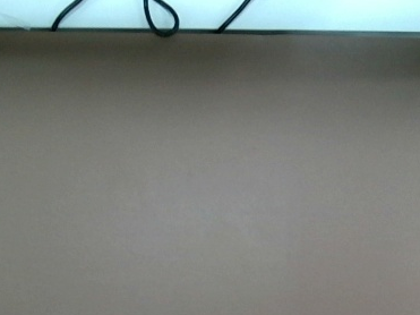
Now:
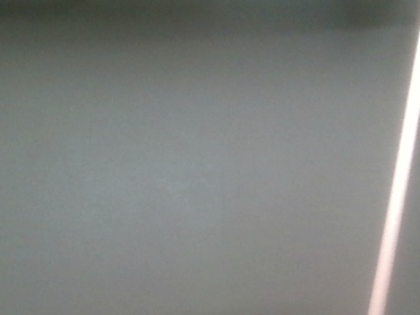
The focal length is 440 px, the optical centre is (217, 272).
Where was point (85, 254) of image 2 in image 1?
[152, 280]
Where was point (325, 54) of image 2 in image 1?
[399, 101]
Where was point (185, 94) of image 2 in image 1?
[259, 133]
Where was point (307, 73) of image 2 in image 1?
[380, 118]
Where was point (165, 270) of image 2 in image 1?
[228, 301]
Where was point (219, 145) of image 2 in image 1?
[289, 183]
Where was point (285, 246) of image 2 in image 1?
[349, 286]
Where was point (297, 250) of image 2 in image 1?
[360, 291]
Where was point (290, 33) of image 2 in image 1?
[365, 79]
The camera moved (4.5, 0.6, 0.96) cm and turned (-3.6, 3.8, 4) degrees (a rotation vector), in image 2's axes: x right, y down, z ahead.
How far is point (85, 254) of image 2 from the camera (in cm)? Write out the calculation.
Same point in image 1: (152, 280)
Lens distortion: small
Corrected for the turn = (152, 280) rotated by (3.6, -3.8, -4) degrees = (122, 258)
Disparity in x = 122 − 85 = 37 px
Pixels from centre = 122 − 217 = -95 px
Depth = (focal length × move right − pixels from centre × move ahead) ÷ disparity = (440 × 4.5 − (-95) × 0.96) ÷ 37 = (1980 − (-91.2)) ÷ 37 = 2071.2 ÷ 37 = 56.0 cm
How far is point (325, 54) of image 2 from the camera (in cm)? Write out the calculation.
Same point in image 1: (399, 101)
Lens distortion: small
Corrected for the turn = (399, 101) rotated by (3.6, -3.8, -4) degrees = (357, 62)
Disparity in x = 357 − 325 = 32 px
Pixels from centre = 357 − 217 = 140 px
Depth = (focal length × move right − pixels from centre × move ahead) ÷ disparity = (440 × 4.5 − 140 × 0.96) ÷ 32 = (1980 − 134.4) ÷ 32 = 1845.6 ÷ 32 = 57.7 cm
